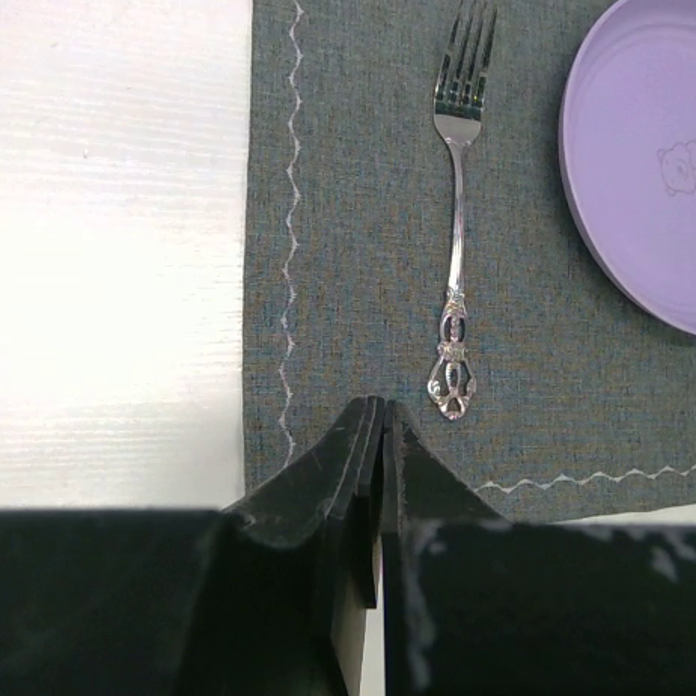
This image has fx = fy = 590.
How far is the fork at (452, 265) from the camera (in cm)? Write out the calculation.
Actual size ≈ 20.5 cm
Edge pixels: (444, 416), (467, 17)
Size in pixels = √((467 − 444)² + (416 − 17)²) = 400 px
Distance from the camera = focal length × actual size ÷ size in pixels = 590 × 20.5 ÷ 400 = 30.2 cm
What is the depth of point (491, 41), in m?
0.29
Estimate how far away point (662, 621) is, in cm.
3.0
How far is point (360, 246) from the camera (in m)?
0.28
